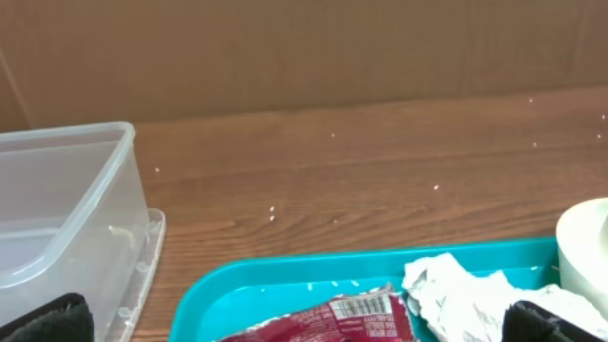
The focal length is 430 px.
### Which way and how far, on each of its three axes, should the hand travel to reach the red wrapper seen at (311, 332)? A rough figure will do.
1cm right, then 13cm down, then 11cm forward

